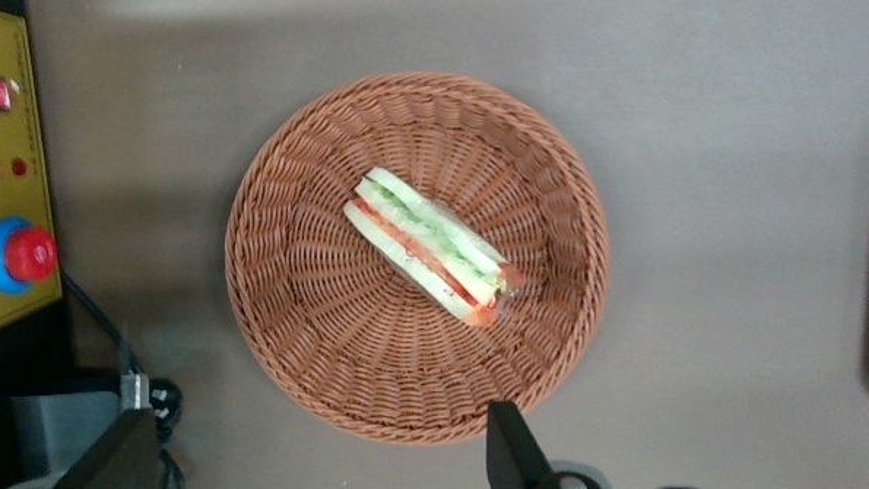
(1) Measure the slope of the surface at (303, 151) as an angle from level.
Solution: 58°
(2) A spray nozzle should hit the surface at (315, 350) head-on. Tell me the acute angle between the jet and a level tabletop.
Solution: 35°
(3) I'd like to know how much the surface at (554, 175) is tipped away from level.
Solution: 64°
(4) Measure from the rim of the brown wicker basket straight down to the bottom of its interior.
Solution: 0.04 m
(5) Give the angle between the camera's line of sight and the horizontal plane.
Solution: 78°
